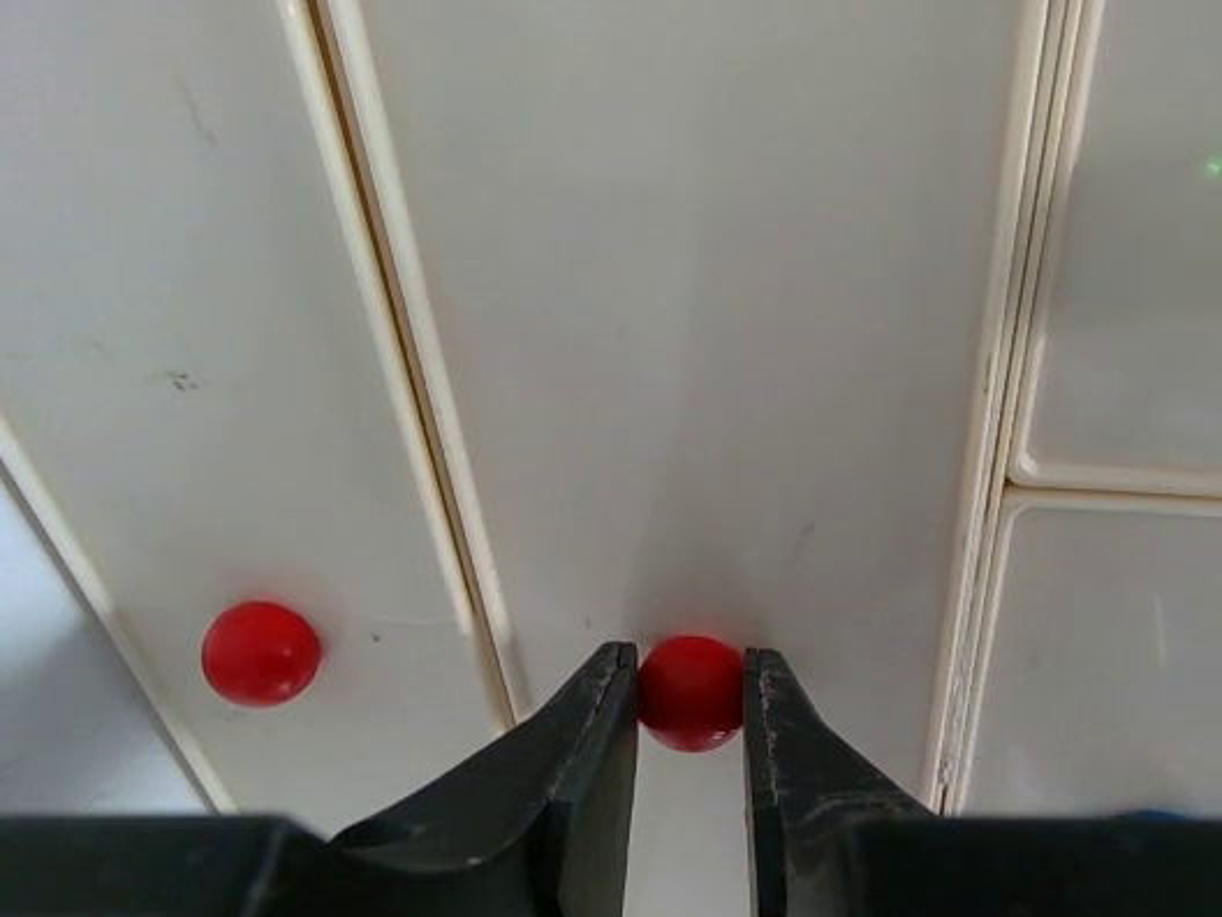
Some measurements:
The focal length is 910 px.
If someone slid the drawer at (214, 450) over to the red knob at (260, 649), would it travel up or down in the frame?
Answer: down
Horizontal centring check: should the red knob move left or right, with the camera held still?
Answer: right
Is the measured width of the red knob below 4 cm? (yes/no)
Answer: yes
